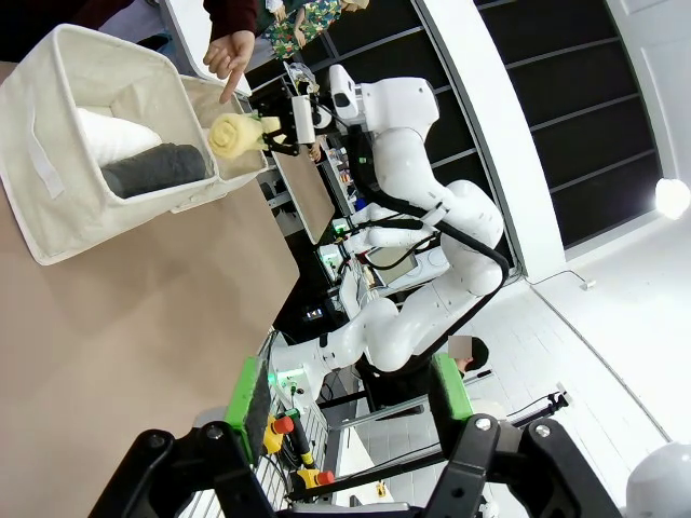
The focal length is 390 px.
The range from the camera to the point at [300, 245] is 2.12 metres.
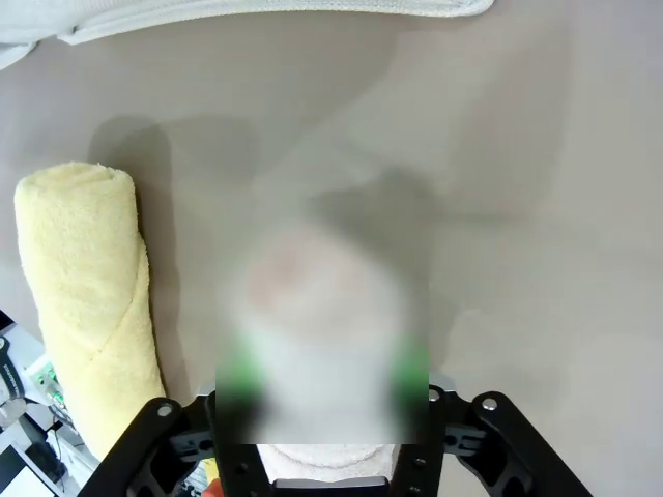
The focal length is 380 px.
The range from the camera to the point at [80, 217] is 0.16 metres.
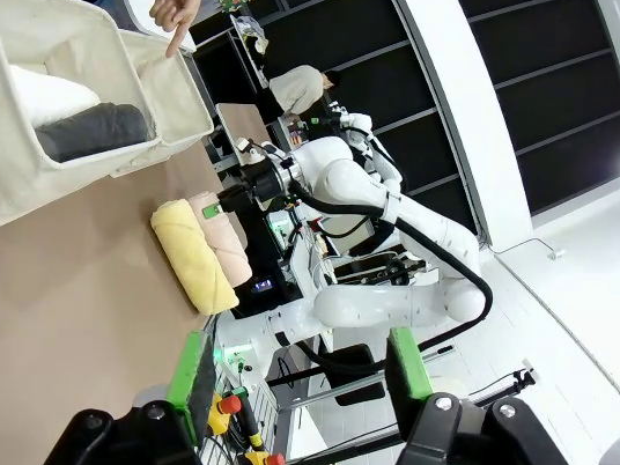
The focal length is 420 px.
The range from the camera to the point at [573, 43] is 3.65 metres.
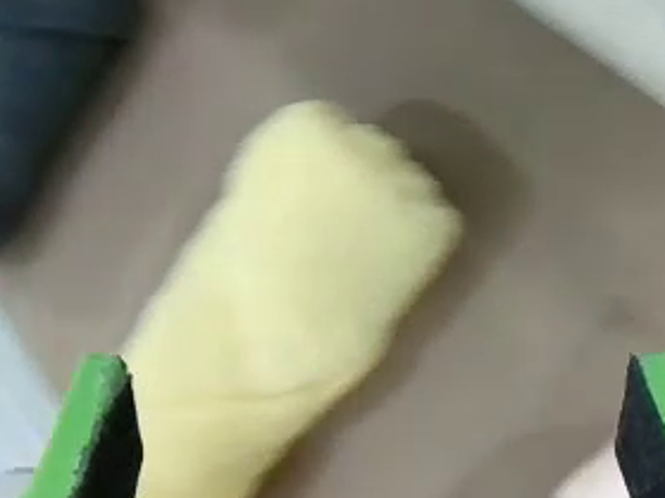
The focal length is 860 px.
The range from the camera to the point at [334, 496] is 0.37 metres.
